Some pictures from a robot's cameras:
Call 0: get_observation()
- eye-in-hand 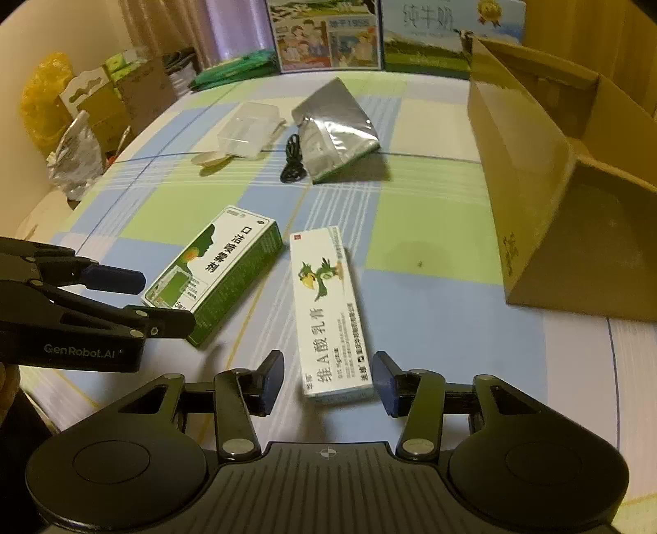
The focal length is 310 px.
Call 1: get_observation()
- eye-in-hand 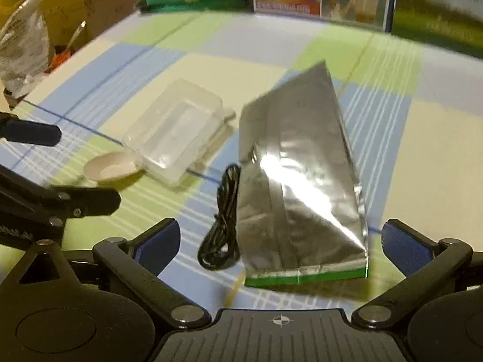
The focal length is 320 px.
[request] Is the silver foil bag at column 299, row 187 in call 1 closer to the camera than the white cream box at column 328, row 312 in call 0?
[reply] no
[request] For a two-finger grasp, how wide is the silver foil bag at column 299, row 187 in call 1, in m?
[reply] 0.076
